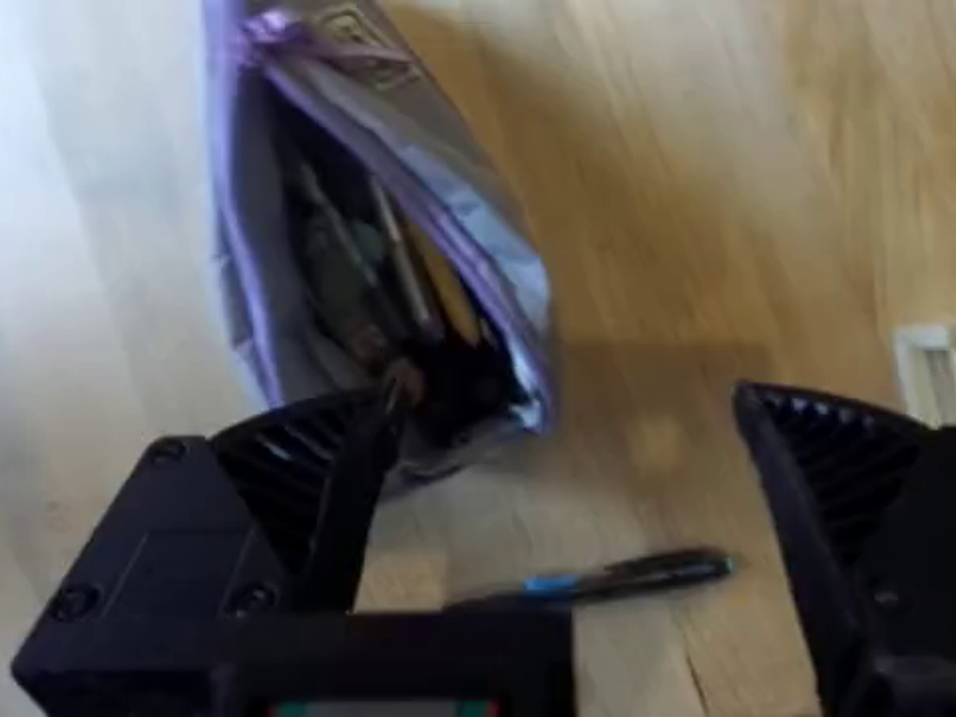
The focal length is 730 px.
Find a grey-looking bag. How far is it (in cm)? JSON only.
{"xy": [403, 325], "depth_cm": 29.4}
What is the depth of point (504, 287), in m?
0.244
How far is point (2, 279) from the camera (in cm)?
30.9
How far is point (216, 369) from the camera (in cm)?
31.5
